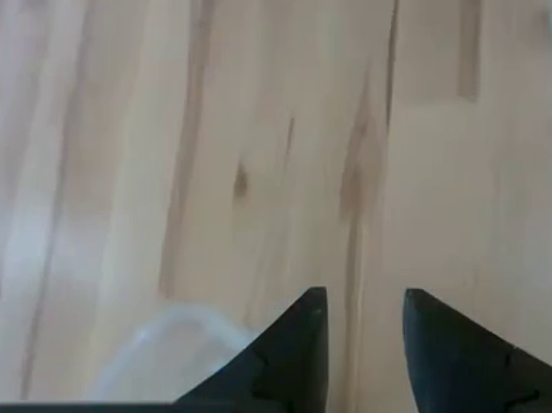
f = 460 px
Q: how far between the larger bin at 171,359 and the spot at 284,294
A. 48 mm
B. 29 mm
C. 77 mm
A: C. 77 mm
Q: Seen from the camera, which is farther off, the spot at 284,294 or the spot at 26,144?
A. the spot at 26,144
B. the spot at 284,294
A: A. the spot at 26,144
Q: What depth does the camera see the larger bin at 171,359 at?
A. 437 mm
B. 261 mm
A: B. 261 mm
